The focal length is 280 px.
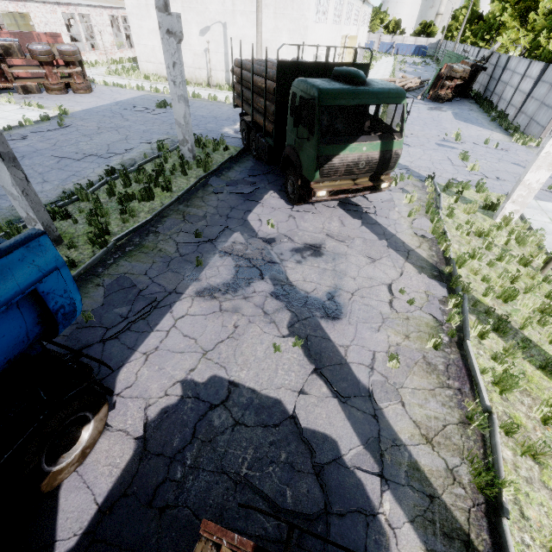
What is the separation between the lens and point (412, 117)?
2109 cm

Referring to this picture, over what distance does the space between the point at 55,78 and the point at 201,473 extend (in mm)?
27551

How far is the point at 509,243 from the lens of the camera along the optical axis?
891 centimetres

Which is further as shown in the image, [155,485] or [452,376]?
[452,376]

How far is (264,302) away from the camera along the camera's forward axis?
6480mm

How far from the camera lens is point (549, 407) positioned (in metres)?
4.70

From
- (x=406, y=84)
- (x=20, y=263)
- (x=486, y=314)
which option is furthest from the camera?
(x=406, y=84)

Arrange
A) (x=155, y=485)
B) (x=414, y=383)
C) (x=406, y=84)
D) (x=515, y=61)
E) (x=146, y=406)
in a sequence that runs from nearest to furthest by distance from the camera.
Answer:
(x=155, y=485), (x=146, y=406), (x=414, y=383), (x=515, y=61), (x=406, y=84)

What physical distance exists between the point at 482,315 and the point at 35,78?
30041 millimetres

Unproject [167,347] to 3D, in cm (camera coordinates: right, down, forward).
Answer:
(-214, 141, 547)

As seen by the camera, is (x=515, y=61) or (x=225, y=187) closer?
(x=225, y=187)

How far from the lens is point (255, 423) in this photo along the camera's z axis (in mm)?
4523

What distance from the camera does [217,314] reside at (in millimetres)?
6141

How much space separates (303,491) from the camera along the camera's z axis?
383cm

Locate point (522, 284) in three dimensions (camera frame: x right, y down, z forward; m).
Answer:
(6.67, 0.22, 7.47)

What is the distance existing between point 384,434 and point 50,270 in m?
5.12

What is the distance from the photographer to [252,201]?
32.9ft

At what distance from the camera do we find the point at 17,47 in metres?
18.0

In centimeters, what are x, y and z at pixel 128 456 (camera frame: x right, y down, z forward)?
(-219, 268, 409)

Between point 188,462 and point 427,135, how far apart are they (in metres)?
21.0

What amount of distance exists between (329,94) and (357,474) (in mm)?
8079

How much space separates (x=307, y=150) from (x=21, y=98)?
22884mm

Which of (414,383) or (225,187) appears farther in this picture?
(225,187)
